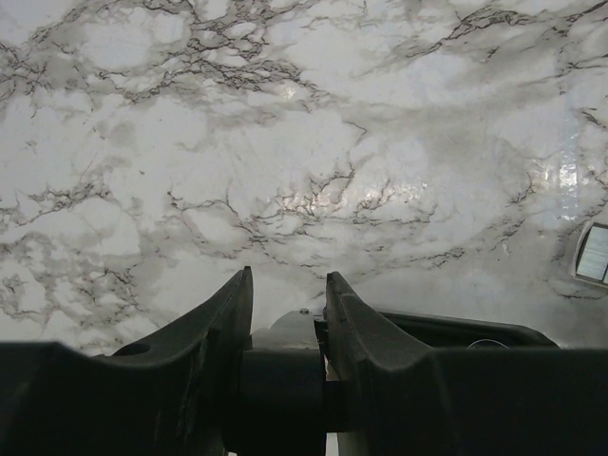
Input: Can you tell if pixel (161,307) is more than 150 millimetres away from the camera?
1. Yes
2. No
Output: 1. Yes
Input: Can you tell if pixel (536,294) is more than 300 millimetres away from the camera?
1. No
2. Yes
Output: 1. No
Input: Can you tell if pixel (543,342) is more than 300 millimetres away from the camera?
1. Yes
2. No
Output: 2. No
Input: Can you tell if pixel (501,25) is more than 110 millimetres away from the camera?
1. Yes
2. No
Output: 1. Yes
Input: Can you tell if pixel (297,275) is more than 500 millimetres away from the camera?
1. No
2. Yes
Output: 1. No
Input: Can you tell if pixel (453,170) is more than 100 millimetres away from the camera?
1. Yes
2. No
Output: 1. Yes
